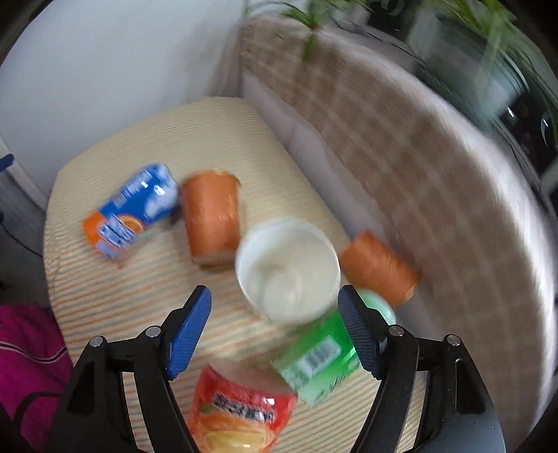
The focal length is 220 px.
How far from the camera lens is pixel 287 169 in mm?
318

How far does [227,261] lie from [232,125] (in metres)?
0.260

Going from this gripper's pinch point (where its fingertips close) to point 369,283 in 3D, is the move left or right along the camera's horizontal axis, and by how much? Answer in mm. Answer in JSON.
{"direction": "right", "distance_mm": 97}

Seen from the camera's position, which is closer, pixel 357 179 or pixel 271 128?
pixel 357 179

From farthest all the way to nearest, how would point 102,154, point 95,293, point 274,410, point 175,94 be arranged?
1. point 175,94
2. point 102,154
3. point 95,293
4. point 274,410

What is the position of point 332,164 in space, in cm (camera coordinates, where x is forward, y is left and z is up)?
(28.0, -8.0, 9.3)

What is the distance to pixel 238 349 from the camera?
19.6 centimetres

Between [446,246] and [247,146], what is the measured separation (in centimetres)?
31.1

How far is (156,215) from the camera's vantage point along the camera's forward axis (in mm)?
220

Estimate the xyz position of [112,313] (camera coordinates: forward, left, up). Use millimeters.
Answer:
(185, 191, -96)

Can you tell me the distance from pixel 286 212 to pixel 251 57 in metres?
0.330

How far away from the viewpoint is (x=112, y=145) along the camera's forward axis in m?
0.300

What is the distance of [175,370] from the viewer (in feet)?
0.198

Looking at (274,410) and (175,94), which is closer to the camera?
(274,410)

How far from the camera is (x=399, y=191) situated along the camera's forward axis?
194 millimetres

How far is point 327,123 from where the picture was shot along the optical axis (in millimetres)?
248

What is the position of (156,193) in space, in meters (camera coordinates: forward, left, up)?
(0.207, 0.129, 0.042)

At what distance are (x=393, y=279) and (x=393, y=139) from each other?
14.0 centimetres

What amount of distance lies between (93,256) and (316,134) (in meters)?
0.356

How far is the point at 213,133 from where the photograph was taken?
33.4 cm

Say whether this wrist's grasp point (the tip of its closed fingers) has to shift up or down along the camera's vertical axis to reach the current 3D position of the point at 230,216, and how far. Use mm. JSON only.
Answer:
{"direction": "up", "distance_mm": 51}

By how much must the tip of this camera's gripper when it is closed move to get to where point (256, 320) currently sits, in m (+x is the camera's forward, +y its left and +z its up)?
(0.083, 0.021, -0.058)

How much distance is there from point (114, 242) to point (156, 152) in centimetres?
18.3

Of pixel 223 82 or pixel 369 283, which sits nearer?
pixel 369 283

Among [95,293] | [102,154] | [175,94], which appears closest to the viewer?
[95,293]

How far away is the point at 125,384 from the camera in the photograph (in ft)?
0.489

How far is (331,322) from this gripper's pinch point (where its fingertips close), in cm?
8.4
